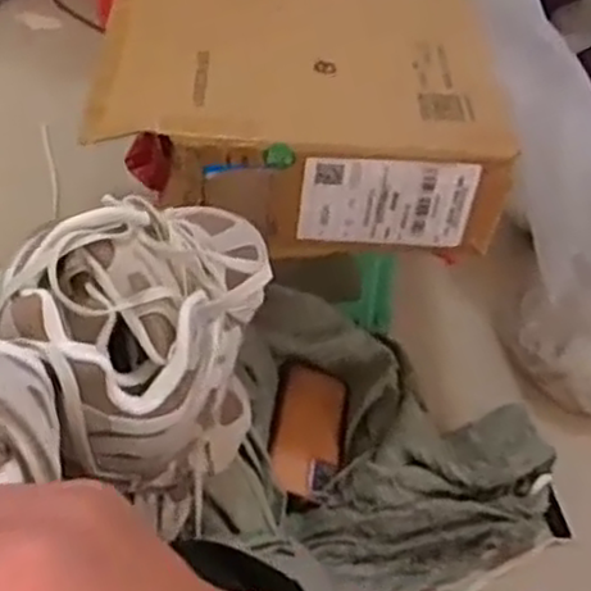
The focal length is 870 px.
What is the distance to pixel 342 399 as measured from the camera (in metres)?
0.987

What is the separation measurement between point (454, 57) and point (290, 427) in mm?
412

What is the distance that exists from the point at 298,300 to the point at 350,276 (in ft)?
0.228

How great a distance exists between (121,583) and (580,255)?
2.636 feet

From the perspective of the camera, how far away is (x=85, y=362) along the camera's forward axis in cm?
45.8

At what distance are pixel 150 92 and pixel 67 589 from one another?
604 mm

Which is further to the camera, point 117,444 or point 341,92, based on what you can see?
point 341,92

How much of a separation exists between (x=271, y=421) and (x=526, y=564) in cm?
27.2

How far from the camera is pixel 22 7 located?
4.622ft

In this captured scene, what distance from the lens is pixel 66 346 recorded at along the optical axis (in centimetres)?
45.3

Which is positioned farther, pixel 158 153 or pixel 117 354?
pixel 158 153

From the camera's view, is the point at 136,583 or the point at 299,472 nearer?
the point at 136,583

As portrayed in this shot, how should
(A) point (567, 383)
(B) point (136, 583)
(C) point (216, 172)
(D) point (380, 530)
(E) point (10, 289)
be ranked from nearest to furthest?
(B) point (136, 583) < (E) point (10, 289) < (C) point (216, 172) < (D) point (380, 530) < (A) point (567, 383)

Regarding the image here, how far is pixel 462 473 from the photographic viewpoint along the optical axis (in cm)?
92.0

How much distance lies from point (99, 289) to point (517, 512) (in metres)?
0.575

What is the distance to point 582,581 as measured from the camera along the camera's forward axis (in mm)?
959

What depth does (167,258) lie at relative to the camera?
1.753 feet

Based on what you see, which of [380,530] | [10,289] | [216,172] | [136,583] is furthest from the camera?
[380,530]

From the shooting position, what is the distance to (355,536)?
2.877 ft

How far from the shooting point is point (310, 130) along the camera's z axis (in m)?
0.765

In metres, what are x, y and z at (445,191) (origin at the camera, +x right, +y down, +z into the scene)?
(0.133, -0.094, 0.796)

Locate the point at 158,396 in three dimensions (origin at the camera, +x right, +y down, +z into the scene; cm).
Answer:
(-7.7, 5.6, 48.9)

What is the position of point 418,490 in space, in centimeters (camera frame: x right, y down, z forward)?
(11.8, 18.8, 92.4)
